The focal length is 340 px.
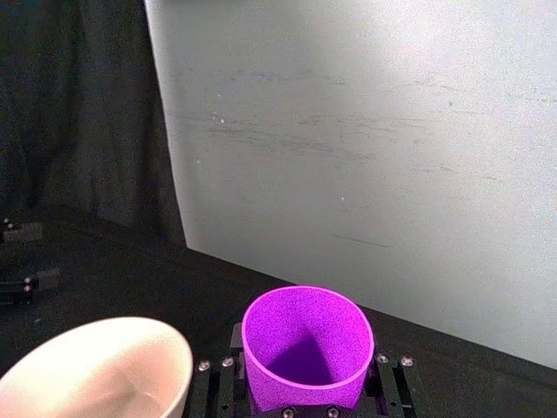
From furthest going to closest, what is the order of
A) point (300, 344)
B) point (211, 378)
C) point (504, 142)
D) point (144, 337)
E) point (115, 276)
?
1. point (504, 142)
2. point (115, 276)
3. point (144, 337)
4. point (300, 344)
5. point (211, 378)

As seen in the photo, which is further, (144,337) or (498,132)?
(498,132)

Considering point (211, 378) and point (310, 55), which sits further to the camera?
point (310, 55)

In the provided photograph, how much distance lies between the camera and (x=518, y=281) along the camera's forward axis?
0.628m

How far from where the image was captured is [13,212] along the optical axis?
746mm

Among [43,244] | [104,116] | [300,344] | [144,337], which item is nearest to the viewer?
[300,344]

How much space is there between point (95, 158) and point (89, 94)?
0.507 feet

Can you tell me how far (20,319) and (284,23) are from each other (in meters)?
0.678

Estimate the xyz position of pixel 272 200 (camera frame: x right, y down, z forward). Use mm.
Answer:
(-12, -22, 843)

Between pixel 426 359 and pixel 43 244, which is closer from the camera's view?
pixel 426 359

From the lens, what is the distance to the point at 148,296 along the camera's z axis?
18.62 inches

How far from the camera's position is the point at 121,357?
30.4cm

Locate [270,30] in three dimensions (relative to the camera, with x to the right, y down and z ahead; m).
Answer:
(-0.016, -0.379, 0.719)

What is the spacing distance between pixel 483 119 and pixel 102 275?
67.1cm

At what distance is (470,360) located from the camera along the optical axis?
0.372 metres

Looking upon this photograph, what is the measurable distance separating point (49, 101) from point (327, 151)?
619 mm

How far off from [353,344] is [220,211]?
0.815m

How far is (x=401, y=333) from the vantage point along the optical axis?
0.410 metres

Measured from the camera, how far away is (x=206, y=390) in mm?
126

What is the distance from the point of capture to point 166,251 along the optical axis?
1.930 feet

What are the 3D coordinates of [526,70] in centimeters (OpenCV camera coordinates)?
(38.8, -21.8, 53.0)

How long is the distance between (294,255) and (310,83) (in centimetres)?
40.8

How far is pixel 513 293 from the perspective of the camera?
0.638m
